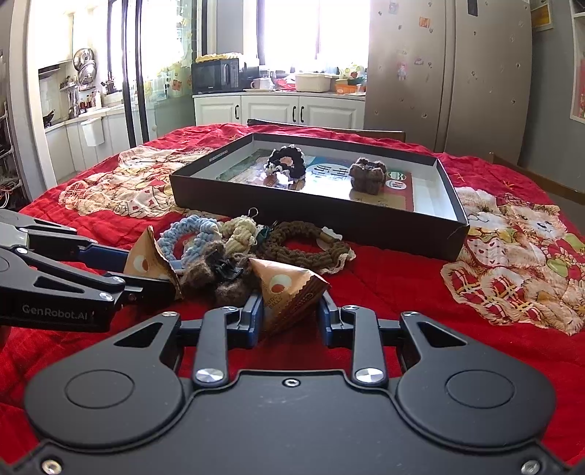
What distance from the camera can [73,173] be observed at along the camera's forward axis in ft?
8.90

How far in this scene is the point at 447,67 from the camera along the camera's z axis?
3.272ft

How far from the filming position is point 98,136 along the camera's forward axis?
2215mm

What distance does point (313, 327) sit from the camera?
167 millimetres

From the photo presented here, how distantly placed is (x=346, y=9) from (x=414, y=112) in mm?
1226

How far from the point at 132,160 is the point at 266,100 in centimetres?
151.3

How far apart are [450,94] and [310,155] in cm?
112.7

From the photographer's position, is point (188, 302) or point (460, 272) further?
point (460, 272)

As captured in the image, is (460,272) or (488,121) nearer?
(460,272)

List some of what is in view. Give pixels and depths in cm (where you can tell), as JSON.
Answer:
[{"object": "fridge", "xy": [449, 73], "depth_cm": 100.9}, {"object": "olive-brown ring", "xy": [303, 244]}]

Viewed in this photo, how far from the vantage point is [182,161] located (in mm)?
465

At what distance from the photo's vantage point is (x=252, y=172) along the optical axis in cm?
38.3

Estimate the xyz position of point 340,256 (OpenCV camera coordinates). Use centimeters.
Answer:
(3.8, 2.0, 20.7)

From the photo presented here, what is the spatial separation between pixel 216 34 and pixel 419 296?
2.65 m

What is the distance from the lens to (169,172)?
0.42m

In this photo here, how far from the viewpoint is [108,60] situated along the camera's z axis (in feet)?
8.20

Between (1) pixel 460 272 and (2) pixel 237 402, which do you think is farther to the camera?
(1) pixel 460 272

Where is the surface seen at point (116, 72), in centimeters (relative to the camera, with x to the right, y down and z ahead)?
(-227.8, -205.9, 257.3)
